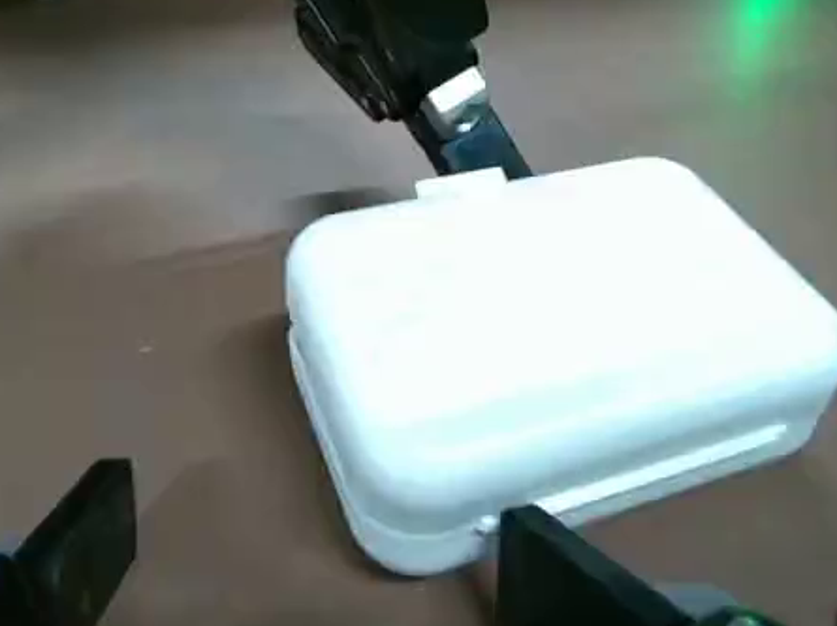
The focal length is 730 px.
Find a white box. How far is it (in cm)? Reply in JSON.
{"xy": [580, 343], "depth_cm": 14.2}
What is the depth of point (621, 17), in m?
0.44
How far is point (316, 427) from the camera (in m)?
0.16
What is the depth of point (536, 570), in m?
0.12
